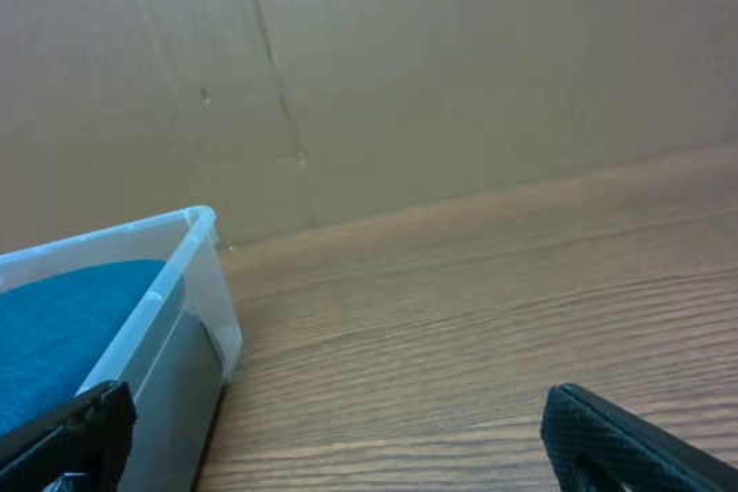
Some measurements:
(1) Left of the end effector or right of it, where's the teal cloth @ (6, 364)?
Solution: left
(2) If we only count the gripper's forward direction, how far is the teal cloth @ (6, 364) from the fingertips?
Solution: about 13.0 cm
